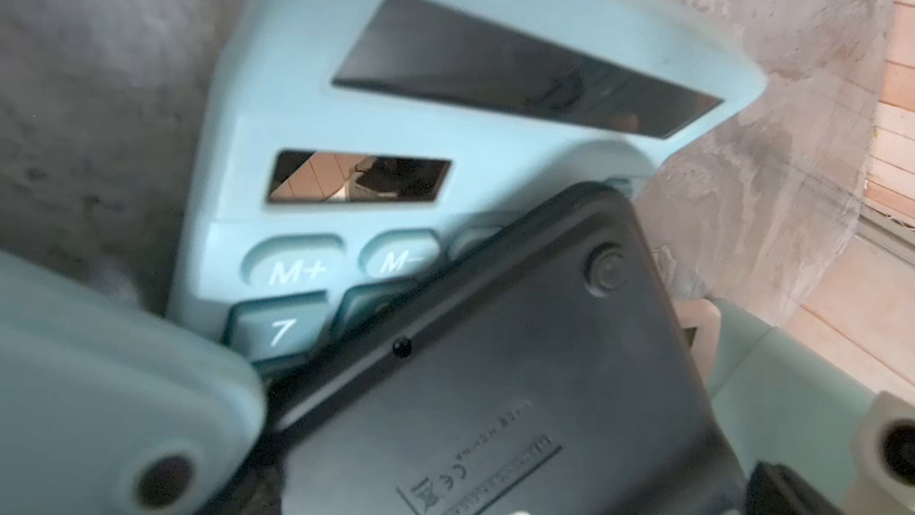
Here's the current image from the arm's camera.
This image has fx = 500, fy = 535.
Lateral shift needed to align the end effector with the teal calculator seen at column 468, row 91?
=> left: 0.7 centimeters
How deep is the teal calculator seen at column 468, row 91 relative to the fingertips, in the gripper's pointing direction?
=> 1.9 centimeters
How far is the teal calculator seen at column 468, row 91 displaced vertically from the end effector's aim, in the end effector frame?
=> up: 6.6 centimeters
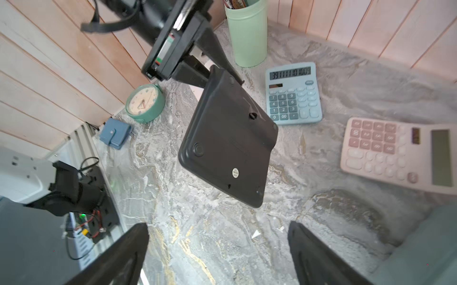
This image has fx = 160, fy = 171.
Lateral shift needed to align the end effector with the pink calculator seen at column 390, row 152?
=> right: 31.3 centimeters
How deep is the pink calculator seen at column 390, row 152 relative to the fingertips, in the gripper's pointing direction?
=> 19.3 centimeters
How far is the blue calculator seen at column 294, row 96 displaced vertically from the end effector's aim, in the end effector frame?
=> up: 0.3 centimeters
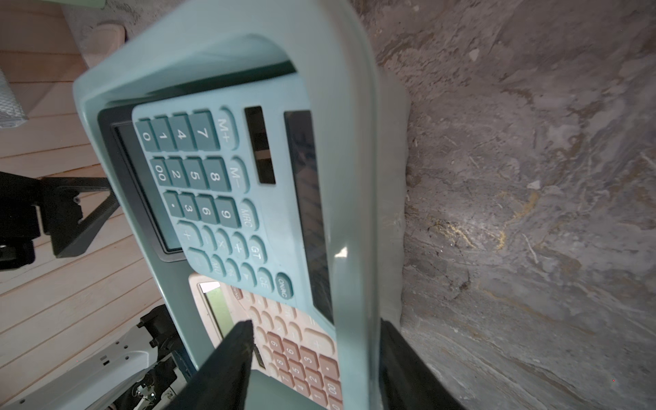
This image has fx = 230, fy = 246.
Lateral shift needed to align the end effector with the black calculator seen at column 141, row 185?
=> left: 12.4 centimeters
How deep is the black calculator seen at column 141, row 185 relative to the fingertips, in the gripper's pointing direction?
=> 8.7 centimeters
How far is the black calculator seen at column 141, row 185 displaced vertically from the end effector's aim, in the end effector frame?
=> up: 2.5 centimeters
